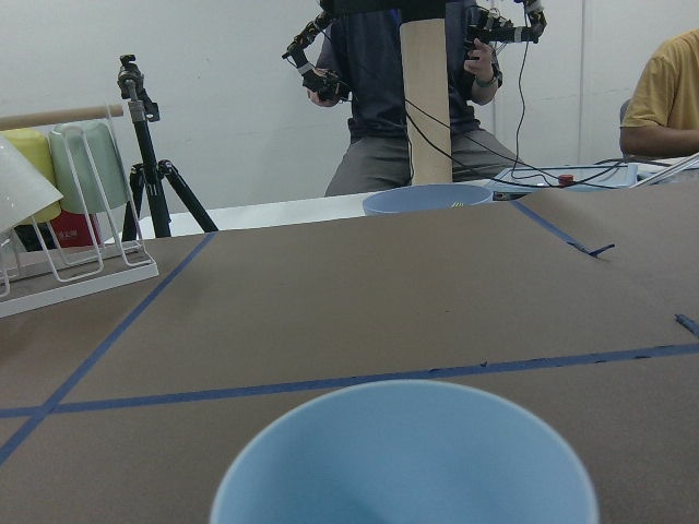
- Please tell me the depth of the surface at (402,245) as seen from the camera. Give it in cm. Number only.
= 54.5
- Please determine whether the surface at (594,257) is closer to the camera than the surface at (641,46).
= Yep.
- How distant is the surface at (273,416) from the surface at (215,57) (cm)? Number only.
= 234.2
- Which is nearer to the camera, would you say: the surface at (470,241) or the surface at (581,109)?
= surface at (470,241)
